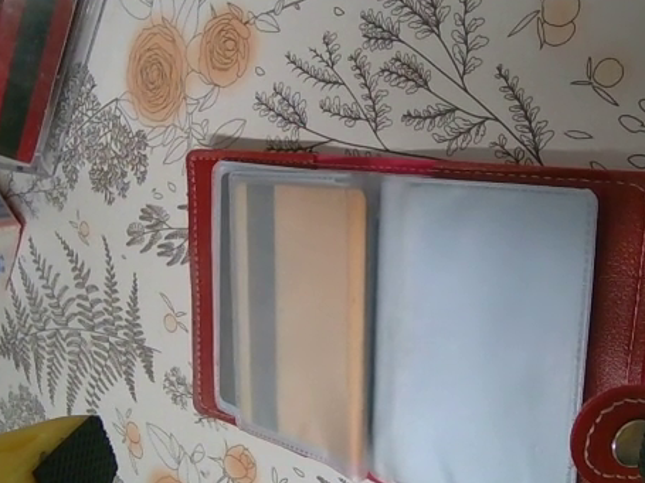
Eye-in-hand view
sideways and up-down gripper shift to the red card holder at (632,196)	right 58 millimeters / up 26 millimeters
forward reach from the gripper tips to the red card holder at (632,196)	46 millimeters
